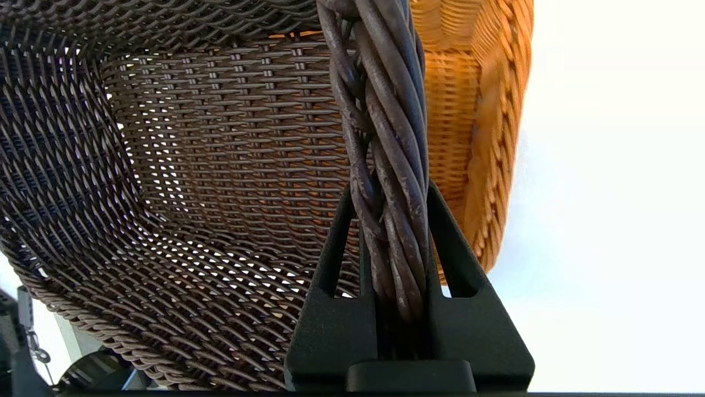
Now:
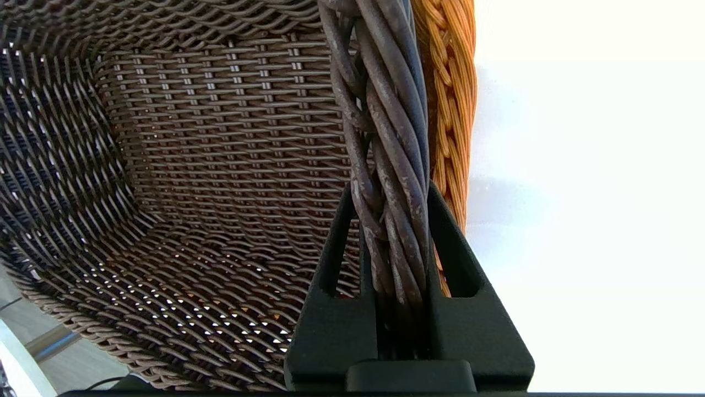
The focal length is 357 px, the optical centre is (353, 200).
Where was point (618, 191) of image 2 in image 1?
[627, 183]
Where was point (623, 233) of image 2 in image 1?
[627, 220]
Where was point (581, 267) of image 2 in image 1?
[588, 248]
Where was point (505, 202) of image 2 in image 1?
[528, 186]
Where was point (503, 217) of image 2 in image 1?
[525, 199]
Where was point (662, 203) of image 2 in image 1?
[663, 196]
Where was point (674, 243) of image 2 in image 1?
[670, 232]
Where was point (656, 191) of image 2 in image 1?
[658, 185]
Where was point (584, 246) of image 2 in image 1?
[593, 229]
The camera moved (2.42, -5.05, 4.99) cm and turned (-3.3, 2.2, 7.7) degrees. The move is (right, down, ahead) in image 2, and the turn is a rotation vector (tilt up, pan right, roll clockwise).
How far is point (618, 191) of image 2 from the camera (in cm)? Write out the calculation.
Match in image 1: (627, 183)
Lens distortion: small
Without the rotation = (627, 183) rotated by (3.3, -2.2, -7.7) degrees = (602, 128)
Parallax in y = 128 − 191 = -63 px
Pixels from centre = 128 − 200 = -72 px
Depth = (focal length × move down − pixels from centre × move ahead) ÷ parallax = (357 × (-5.05) − (-72) × 4.99) ÷ (-63) = (-1802.85 − (-359.28)) ÷ (-63) = -1443.57 ÷ (-63) = 22.9 cm
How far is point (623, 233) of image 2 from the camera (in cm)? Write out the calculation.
Match in image 1: (627, 220)
Lens distortion: small
Without the rotation = (627, 220) rotated by (3.3, -2.2, -7.7) degrees = (605, 164)
Parallax in y = 164 − 233 = -69 px
Pixels from centre = 164 − 200 = -36 px
Depth = (focal length × move down − pixels from centre × move ahead) ÷ parallax = (357 × (-5.05) − (-36) × 4.99) ÷ (-69) = (-1802.85 − (-179.64)) ÷ (-69) = -1623.21 ÷ (-69) = 23.5 cm
